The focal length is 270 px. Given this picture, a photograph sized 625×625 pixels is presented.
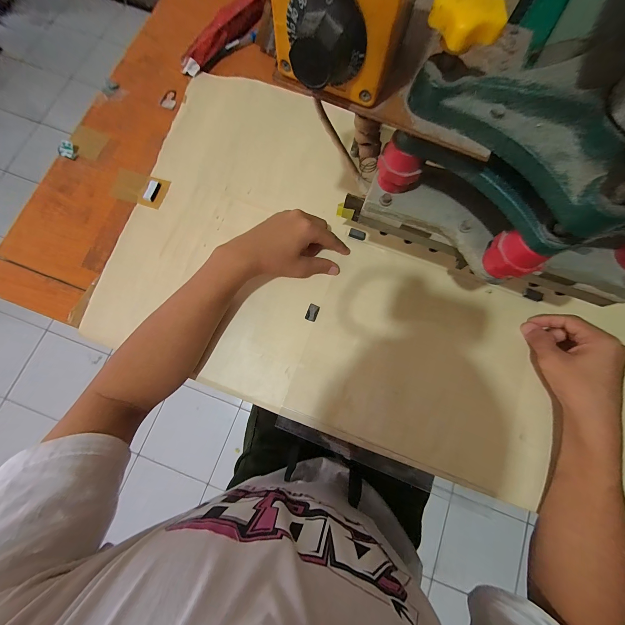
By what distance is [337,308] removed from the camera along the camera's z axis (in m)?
0.369

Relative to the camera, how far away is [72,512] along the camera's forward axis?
207mm

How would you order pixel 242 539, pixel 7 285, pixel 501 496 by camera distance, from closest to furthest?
pixel 242 539 < pixel 501 496 < pixel 7 285

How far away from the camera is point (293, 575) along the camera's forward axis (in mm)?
195

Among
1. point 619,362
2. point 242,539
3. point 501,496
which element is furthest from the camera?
point 501,496

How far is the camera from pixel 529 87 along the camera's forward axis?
0.160m

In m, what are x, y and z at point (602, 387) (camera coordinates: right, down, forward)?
(0.316, 0.082, 0.291)

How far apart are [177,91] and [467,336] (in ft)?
1.989

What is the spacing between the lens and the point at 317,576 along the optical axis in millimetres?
202

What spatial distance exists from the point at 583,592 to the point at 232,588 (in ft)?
1.214

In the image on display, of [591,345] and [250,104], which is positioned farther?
[250,104]

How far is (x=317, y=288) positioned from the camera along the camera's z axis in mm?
377

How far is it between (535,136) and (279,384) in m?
0.332

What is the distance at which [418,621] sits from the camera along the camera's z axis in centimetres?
20.9

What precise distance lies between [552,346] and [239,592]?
404 millimetres

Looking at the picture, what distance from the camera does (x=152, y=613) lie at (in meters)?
0.161

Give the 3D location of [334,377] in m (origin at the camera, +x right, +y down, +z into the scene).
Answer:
(0.029, 0.087, 0.356)

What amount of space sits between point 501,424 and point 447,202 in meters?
0.292

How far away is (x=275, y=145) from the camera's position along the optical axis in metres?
0.425

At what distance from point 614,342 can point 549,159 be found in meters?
0.259

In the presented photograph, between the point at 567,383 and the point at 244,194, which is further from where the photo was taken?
the point at 244,194

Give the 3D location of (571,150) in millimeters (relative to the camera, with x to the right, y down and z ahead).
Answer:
(160, -100, 165)

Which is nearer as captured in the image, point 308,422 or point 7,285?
point 308,422
